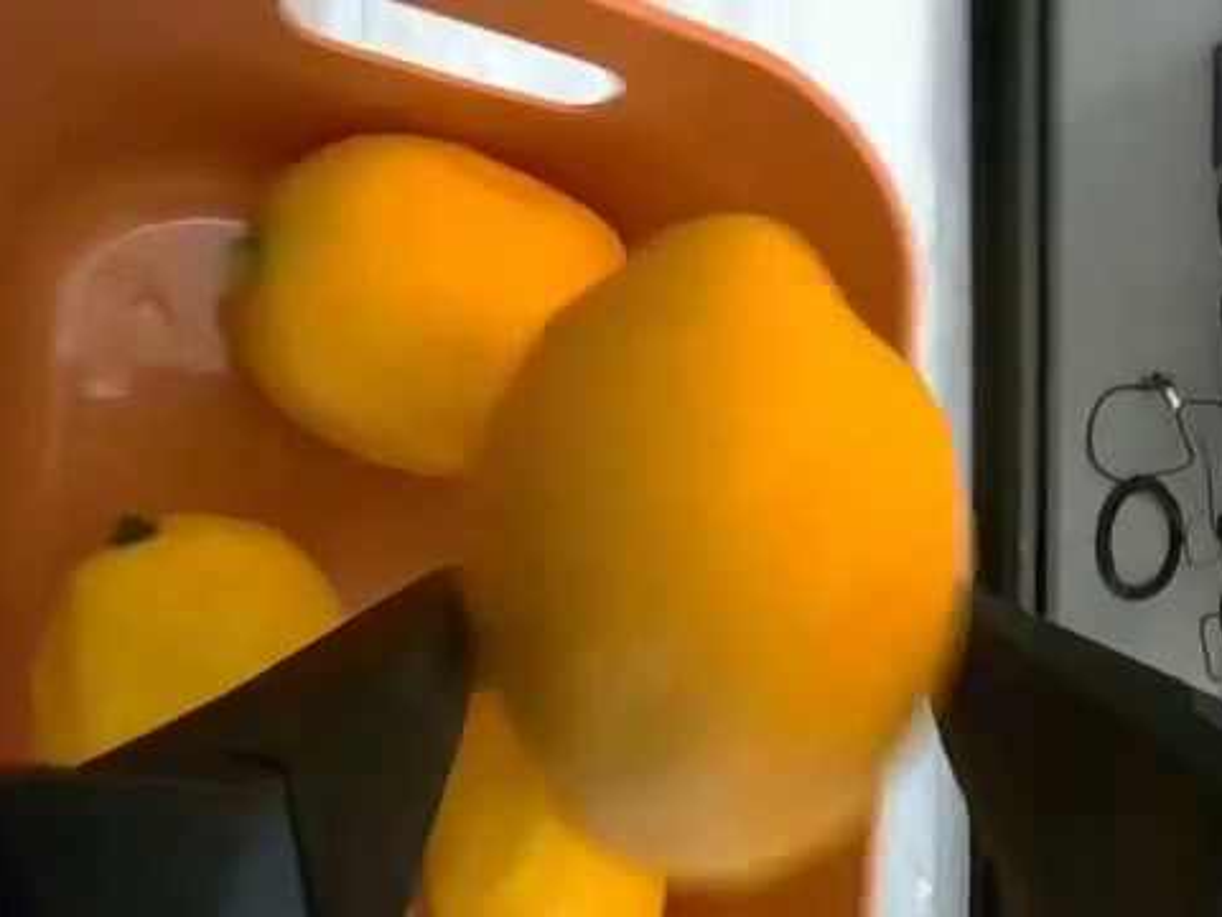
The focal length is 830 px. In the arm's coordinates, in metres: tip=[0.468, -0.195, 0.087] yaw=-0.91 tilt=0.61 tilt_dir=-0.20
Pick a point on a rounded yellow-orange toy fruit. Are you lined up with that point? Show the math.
Rounded yellow-orange toy fruit: pixel (716, 548)
Spot straight below the gripper: (712, 606)
Error right in the image ~ -0.018 m
Error up in the image ~ 0.010 m
Image right, in the arm's axes = (cos(yaw), sin(yaw)) = (cos(-0.91), sin(-0.91)) = (0.614, -0.790)
Image up, in the arm's axes = (-sin(yaw), cos(yaw)) = (0.790, 0.614)
Move = error right * image right + error up * image up = -0.018 * (0.614, -0.790) + 0.010 * (0.790, 0.614) = (-0.003, 0.020) m
Goal = tip + move = (0.468, -0.195) + (-0.003, 0.020) = (0.465, -0.175) m
Distance to move = sqrt((-0.003)**2 + 0.020**2) = 0.02022 m
Lined up (within 0.02 m)? 0.02022 >= 0.02, so no
